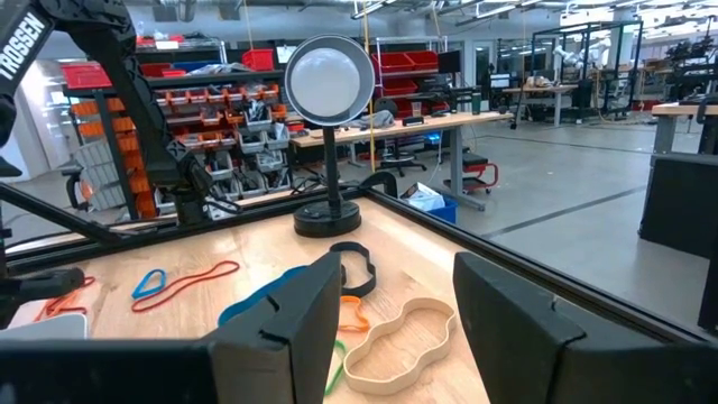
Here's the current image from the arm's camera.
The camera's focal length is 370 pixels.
Before grasping the desk lamp at pixel x=330, y=71, should you move the gripper right?
no
How much reach is still needed along the approach axis to get level with the desk lamp at pixel x=330, y=71?
Around 42.7 cm to go.
In image space from the wrist cam, does the gripper go up or down toward the desk lamp at pixel x=330, y=71?
Up, in the image.
